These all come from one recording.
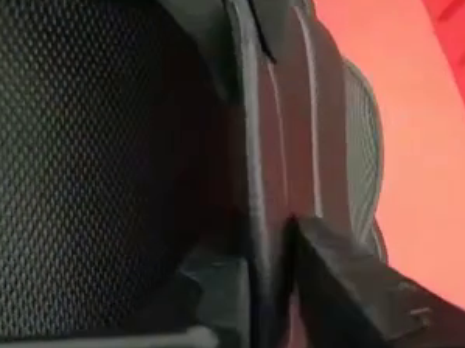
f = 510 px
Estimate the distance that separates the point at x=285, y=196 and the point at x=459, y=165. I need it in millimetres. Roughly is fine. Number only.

252

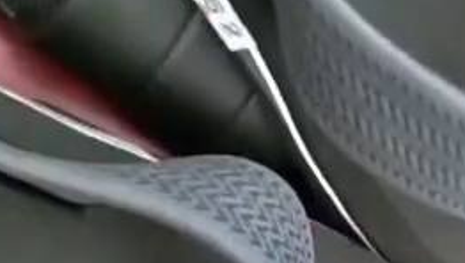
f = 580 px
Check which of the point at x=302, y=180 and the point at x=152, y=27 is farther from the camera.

point at x=302, y=180

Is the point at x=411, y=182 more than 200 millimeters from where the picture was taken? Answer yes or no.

no

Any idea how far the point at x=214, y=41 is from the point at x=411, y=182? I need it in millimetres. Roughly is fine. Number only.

52

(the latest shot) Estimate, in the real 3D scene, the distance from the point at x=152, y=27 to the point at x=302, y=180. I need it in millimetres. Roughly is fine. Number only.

51

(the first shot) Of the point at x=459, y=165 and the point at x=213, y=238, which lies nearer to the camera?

point at x=213, y=238

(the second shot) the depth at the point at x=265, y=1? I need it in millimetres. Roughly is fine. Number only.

120

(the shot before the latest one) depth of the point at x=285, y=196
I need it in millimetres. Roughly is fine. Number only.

101

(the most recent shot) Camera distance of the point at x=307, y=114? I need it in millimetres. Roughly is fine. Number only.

127

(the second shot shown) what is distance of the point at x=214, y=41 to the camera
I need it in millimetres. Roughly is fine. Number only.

121

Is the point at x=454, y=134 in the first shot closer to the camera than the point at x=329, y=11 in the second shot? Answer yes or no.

no

